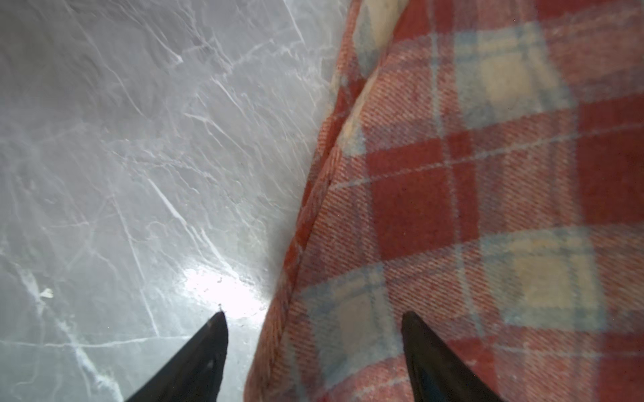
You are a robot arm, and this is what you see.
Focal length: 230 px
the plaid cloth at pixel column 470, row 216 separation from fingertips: 90 mm.
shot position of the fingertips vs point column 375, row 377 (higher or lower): Higher.
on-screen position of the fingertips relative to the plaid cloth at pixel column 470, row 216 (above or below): Below.
